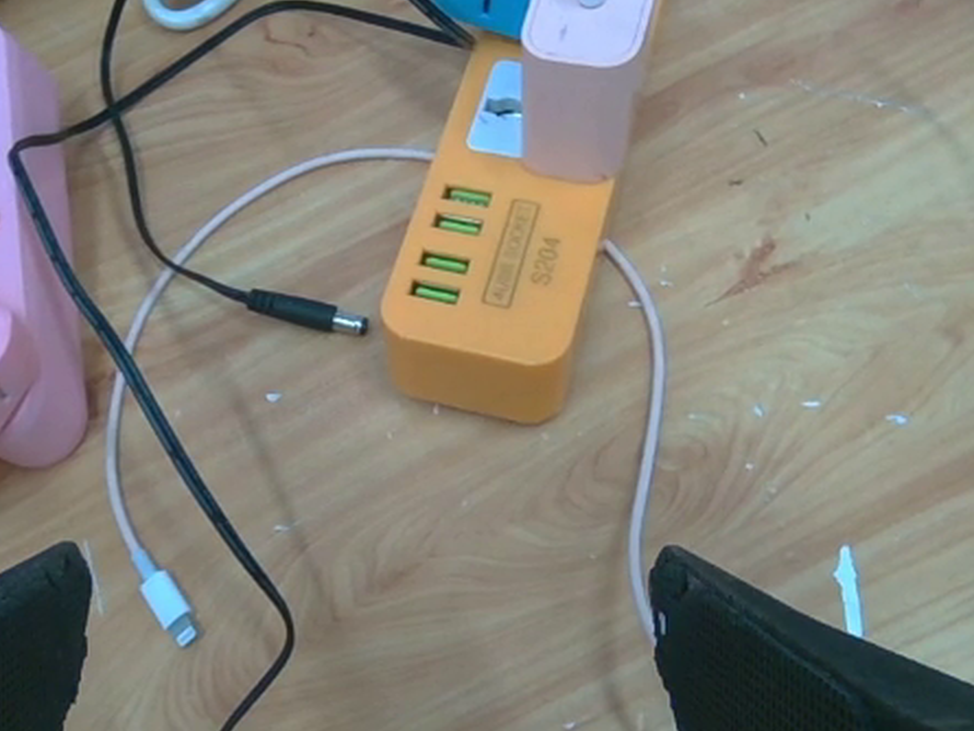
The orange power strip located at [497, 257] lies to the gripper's right.
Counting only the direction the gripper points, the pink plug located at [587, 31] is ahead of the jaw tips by 128 mm.
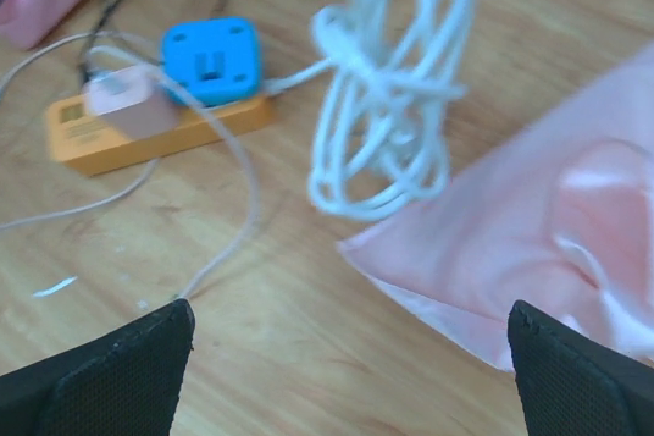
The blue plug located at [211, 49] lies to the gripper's left.
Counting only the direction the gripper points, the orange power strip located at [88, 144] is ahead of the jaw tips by 212 mm.
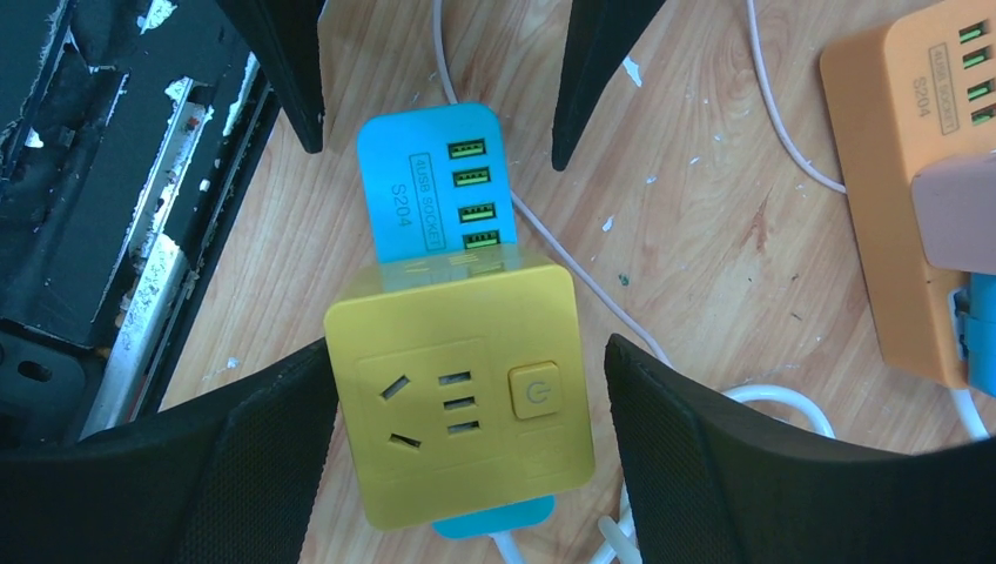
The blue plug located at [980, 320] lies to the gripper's right.
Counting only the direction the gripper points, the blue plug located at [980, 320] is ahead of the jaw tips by 35 mm.
